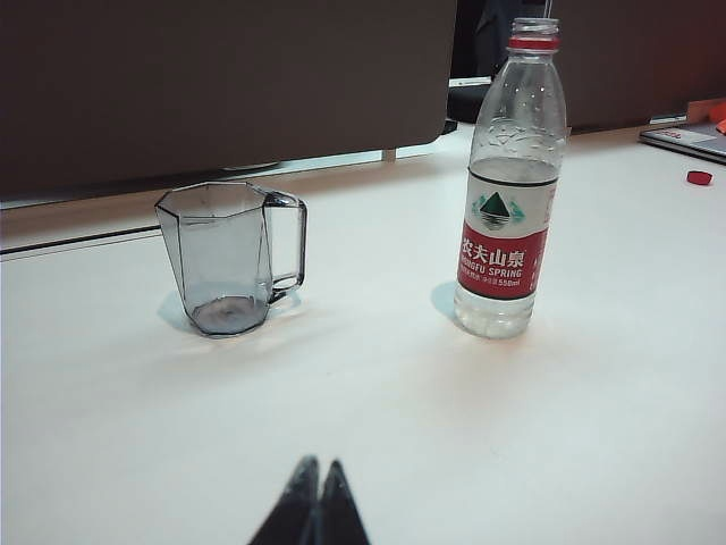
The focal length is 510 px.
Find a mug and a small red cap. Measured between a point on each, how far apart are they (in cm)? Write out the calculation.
Mug: at (222, 261), depth ≈ 37.5 cm
Small red cap: at (699, 176), depth ≈ 78.1 cm
Difference across the image ≈ 61.7 cm
Depth difference = 78.1 - 37.5 = 40.6 cm
Total distance = sqrt(difference across the image^2 + depth difference^2) = sqrt(61.7^2 + 40.6^2) = 73.9 cm
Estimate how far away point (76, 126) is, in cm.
62.0
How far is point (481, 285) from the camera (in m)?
0.399
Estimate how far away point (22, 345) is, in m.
0.392
